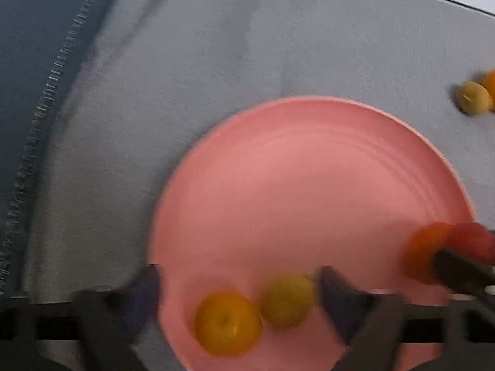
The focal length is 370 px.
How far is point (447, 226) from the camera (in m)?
0.194
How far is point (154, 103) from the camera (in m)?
0.244
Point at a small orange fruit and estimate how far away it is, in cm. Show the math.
Pixel: (227, 321)
Endpoints: (194, 324), (261, 324)
Size in pixels = 261 - 194 = 67 px
Real size ~ 3.6 cm
Depth = focal length * real size / size in pixels = 370 * 3.6 / 67 = 19.9 cm
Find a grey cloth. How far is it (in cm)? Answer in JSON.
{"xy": [216, 31], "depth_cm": 27.5}
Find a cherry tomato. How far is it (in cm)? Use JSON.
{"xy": [473, 241], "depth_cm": 15.6}
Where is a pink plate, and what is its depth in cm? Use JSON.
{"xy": [303, 183], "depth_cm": 23.0}
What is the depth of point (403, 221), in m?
0.222
